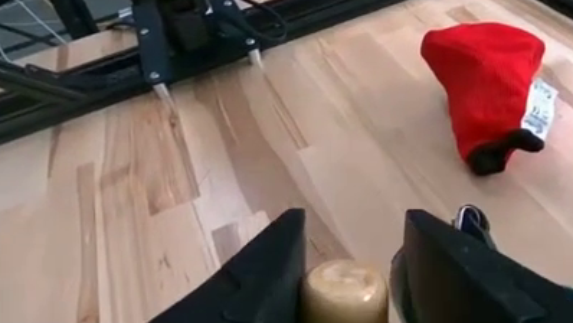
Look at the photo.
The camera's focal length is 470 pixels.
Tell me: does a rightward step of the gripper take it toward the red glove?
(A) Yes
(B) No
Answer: (A)
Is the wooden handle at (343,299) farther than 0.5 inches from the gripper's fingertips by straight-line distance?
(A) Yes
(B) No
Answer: (A)
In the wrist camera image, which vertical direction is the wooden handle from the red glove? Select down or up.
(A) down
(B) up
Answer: (A)
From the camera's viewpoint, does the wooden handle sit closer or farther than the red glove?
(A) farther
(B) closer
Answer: (B)
